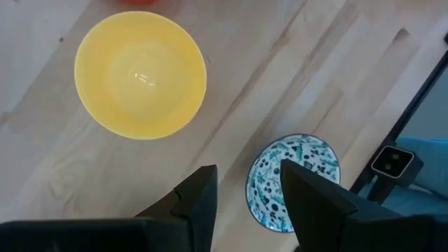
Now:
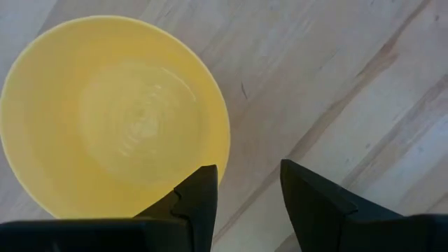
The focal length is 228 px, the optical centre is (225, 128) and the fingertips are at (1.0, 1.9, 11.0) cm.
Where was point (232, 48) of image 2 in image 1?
[200, 33]
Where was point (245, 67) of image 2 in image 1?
[208, 44]
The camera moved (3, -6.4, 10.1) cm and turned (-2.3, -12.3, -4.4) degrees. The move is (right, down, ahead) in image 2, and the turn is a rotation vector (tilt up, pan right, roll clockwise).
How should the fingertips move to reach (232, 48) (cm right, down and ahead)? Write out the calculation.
Match in image 1: (200, 33)
Lens distortion: small
Without the rotation = (200, 33) rotated by (2.3, 12.3, 4.4) degrees = (257, 22)
Shift in y = 22 - 48 = -26 px
Pixels from centre = 22 - 128 = -106 px
Depth = (focal length * move down - pixels from centre * move ahead) / shift = (228 * (-6.4) - (-106) * 10.1) / (-26) = (-1459.2 - (-1070.6)) / (-26) = -388.6 / (-26) = 14.9 cm
Right of the camera = (x - centre x) * depth / focal length = (232 - 225) * 14.9 / 228 = 0.5 cm
Down from the camera = (y - centre y) * depth / focal length = (48 - 128) * 14.9 / 228 = -5.2 cm
From the fingertips = (right, down, depth) - fingertips = (0.5, -5.2, 14.9) - (1.0, 1.9, 11.0) = (-0.5, -7.1, 3.9) cm
Would closing now pinch that exact spot? no
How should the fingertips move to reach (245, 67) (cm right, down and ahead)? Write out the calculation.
Match in image 1: (208, 44)
Lens distortion: small
Without the rotation = (208, 44) rotated by (2.3, 12.3, 4.4) degrees = (264, 33)
Shift in y = 33 - 67 = -34 px
Pixels from centre = 33 - 128 = -95 px
Depth = (focal length * move down - pixels from centre * move ahead) / shift = (228 * (-6.4) - (-95) * 10.1) / (-34) = (-1459.2 - (-959.5)) / (-34) = -499.7 / (-34) = 14.7 cm
Right of the camera = (x - centre x) * depth / focal length = (245 - 225) * 14.7 / 228 = 1.3 cm
Down from the camera = (y - centre y) * depth / focal length = (67 - 128) * 14.7 / 228 = -3.9 cm
From the fingertips = (right, down, depth) - fingertips = (1.3, -3.9, 14.7) - (1.0, 1.9, 11.0) = (0.3, -5.8, 3.7) cm
Would closing now pinch that exact spot? no
